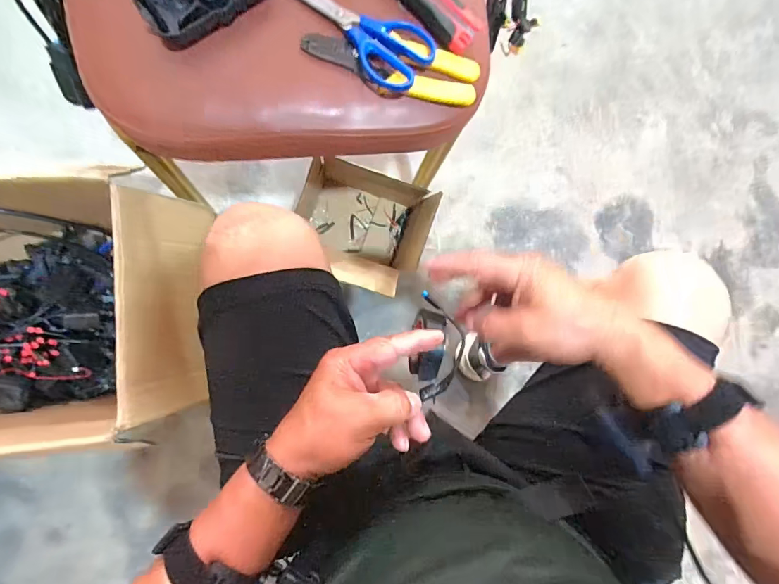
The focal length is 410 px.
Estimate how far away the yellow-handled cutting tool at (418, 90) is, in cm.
37.4
